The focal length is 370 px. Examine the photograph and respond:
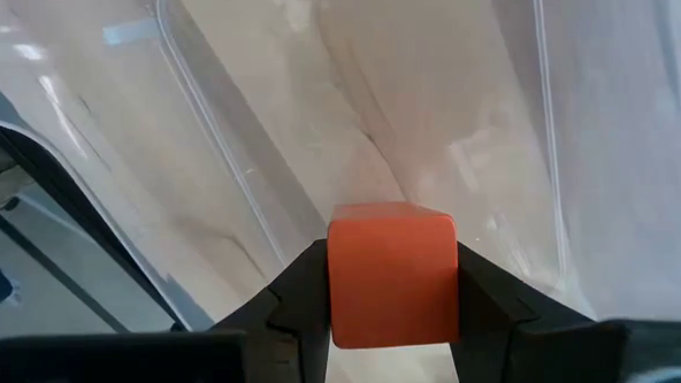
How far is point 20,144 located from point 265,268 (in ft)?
0.399

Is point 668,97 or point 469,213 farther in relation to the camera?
point 469,213

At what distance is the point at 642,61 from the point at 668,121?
24mm

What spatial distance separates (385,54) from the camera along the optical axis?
125 millimetres

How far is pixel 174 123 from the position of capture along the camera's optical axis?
0.152m

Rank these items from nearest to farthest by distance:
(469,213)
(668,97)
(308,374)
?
1. (308,374)
2. (668,97)
3. (469,213)

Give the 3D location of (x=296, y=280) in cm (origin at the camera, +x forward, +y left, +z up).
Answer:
(7.8, 0.9, -1.9)

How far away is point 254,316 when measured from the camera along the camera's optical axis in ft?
0.207

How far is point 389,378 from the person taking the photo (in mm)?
209

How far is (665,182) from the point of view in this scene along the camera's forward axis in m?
0.131

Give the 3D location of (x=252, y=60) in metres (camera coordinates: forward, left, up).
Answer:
(0.133, 0.031, 0.047)

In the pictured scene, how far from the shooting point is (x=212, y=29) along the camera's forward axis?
130 millimetres

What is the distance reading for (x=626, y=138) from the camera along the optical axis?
126 millimetres

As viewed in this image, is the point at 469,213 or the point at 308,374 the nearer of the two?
the point at 308,374

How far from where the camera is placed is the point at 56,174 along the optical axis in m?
0.171

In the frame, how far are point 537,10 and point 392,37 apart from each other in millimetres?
44

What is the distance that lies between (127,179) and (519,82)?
0.543 ft

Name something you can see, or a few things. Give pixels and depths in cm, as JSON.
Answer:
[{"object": "red-orange cube", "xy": [392, 277], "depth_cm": 8.5}]
